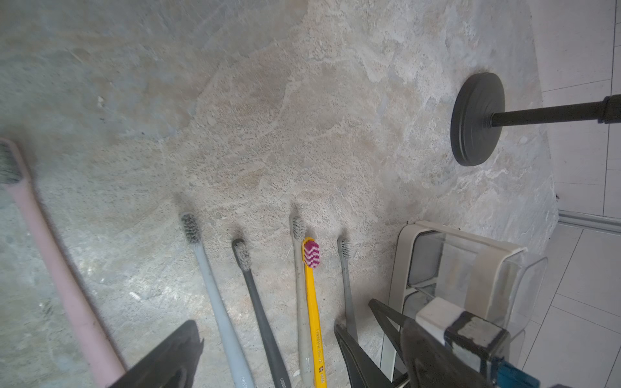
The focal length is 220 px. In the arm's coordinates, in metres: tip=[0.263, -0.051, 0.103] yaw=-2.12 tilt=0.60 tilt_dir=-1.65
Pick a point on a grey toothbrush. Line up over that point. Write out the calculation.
Grey toothbrush: at (240, 249)
Spot straight below the gripper: (248, 257)
Offset right in the picture ≈ -0.005 m
Offset up in the picture ≈ 0.006 m
Picture right, in the arm's axes = (cos(yaw), sin(yaw)) = (cos(-2.12), sin(-2.12)) = (-0.522, -0.853)
Picture up, in the arm's axes = (-sin(yaw), cos(yaw)) = (0.853, -0.522)
Move = offset right * picture right + offset up * picture up = -0.005 * (-0.522, -0.853) + 0.006 * (0.853, -0.522) = (0.008, 0.001) m
New position = tip + move = (0.263, -0.051) + (0.008, 0.001) = (0.271, -0.050) m
Distance to move = sqrt(0.008^2 + 0.001^2) = 0.008 m
Lined up to begin with (within 0.02 m)? 0.008 < 0.02, so yes
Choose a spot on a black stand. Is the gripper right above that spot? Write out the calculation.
Black stand: at (479, 119)
Spot straight below the gripper: (248, 257)
Offset right in the picture ≈ 0.304 m
Offset up in the picture ≈ 0.110 m
Picture right, in the arm's axes = (cos(yaw), sin(yaw)) = (cos(-2.12), sin(-2.12)) = (-0.522, -0.853)
Picture up, in the arm's axes = (-sin(yaw), cos(yaw)) = (0.853, -0.522)
Move = offset right * picture right + offset up * picture up = 0.304 * (-0.522, -0.853) + 0.110 * (0.853, -0.522) = (-0.065, -0.317) m
New position = tip + move = (0.263, -0.051) + (-0.065, -0.317) = (0.198, -0.368) m
Distance to move = sqrt((-0.065)^2 + (-0.317)^2) = 0.324 m
Lined up (within 0.02 m)? 0.324 >= 0.02, so no
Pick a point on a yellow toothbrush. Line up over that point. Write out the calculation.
Yellow toothbrush: at (309, 245)
Spot straight below the gripper: (248, 257)
Offset right in the picture ≈ 0.054 m
Offset up in the picture ≈ -0.003 m
Picture right, in the arm's axes = (cos(yaw), sin(yaw)) = (cos(-2.12), sin(-2.12)) = (-0.522, -0.853)
Picture up, in the arm's axes = (-sin(yaw), cos(yaw)) = (0.853, -0.522)
Move = offset right * picture right + offset up * picture up = 0.054 * (-0.522, -0.853) + (-0.003) * (0.853, -0.522) = (-0.031, -0.044) m
New position = tip + move = (0.263, -0.051) + (-0.031, -0.044) = (0.232, -0.095) m
Distance to move = sqrt((-0.031)^2 + (-0.044)^2) = 0.054 m
Lined up to begin with (within 0.02 m)? 0.054 >= 0.02, so no
